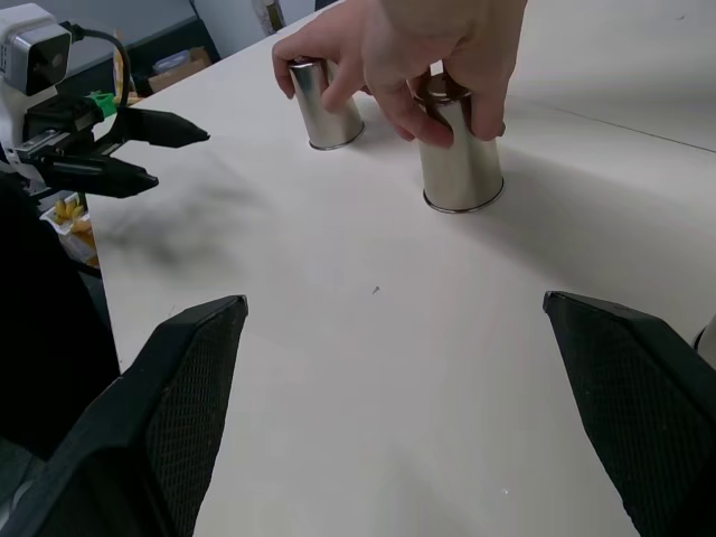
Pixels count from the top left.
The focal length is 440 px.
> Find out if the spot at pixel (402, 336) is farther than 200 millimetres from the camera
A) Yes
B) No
A
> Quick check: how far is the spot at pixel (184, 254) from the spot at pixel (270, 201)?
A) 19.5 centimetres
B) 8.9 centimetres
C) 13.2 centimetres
B
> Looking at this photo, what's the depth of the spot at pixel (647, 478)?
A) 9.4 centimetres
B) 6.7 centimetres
B
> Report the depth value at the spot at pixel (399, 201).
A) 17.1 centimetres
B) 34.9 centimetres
B
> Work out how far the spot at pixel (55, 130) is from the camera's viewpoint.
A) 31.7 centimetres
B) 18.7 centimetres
A
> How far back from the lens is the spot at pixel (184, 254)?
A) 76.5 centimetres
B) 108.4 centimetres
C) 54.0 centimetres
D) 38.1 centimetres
D
